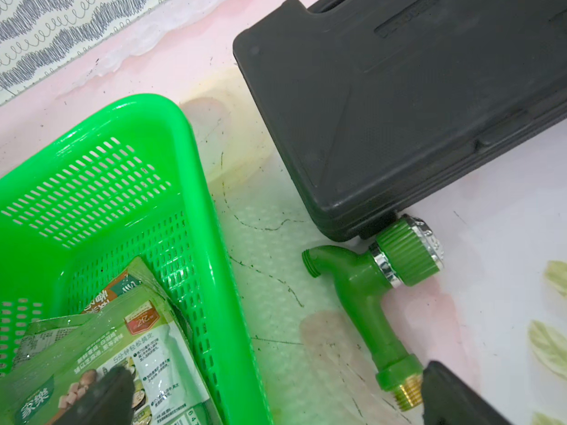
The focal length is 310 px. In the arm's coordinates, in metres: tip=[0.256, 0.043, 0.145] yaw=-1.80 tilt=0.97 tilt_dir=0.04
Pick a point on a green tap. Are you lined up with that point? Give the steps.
Green tap: at (374, 287)
Going straight down, the gripper lands at: (344, 373)
Error right in the image ≈ 0.027 m
Error up in the image ≈ 0.046 m
Image right, in the arm's axes = (cos(yaw), sin(yaw)) = (cos(-1.80), sin(-1.80)) = (-0.227, -0.974)
Image up, in the arm's axes = (-sin(yaw), cos(yaw)) = (0.974, -0.227)
Move = error right × image right + error up × image up = 0.027 × (-0.227, -0.974) + 0.046 × (0.974, -0.227) = (0.039, -0.037) m
Target = tip + move = (0.256, 0.043) + (0.039, -0.037) = (0.295, 0.006) m
Distance to move = √(0.039² + (-0.037)²) = 0.054 m
Lined up (within 0.02 m)? 0.054 ≥ 0.02, so no
